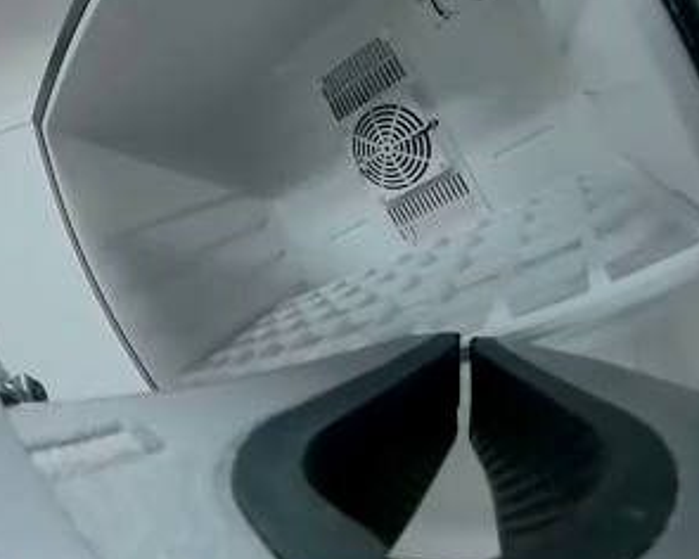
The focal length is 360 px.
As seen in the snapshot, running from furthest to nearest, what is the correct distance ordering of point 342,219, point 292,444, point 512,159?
point 342,219 → point 512,159 → point 292,444

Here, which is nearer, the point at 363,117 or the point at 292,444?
the point at 292,444

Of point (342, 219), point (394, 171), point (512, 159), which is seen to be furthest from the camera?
point (342, 219)

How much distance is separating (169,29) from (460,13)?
228 millimetres

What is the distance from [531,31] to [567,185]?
0.431 ft

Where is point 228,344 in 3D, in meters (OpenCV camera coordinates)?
(-0.108, 0.060, 0.346)

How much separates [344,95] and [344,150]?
55 mm

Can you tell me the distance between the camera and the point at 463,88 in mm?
260

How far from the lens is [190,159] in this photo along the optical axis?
364 millimetres

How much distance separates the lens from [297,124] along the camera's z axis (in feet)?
1.20

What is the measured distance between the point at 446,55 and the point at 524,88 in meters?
0.07

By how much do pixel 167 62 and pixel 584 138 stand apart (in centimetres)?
34.7

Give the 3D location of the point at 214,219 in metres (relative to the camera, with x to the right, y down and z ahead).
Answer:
(-0.137, -0.055, 0.373)

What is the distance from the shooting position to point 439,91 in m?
0.27

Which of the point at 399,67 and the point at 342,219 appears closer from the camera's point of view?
the point at 399,67

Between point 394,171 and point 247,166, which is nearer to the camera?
point 394,171

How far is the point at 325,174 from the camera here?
14.73 inches

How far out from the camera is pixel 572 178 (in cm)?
24.6

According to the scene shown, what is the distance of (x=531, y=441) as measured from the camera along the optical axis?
8.1 centimetres

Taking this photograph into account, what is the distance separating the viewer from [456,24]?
9.27 inches

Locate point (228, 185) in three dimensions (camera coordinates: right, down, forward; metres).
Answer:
(-0.133, -0.094, 0.392)

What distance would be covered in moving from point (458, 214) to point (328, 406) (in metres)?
0.27

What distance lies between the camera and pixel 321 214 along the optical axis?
402 mm
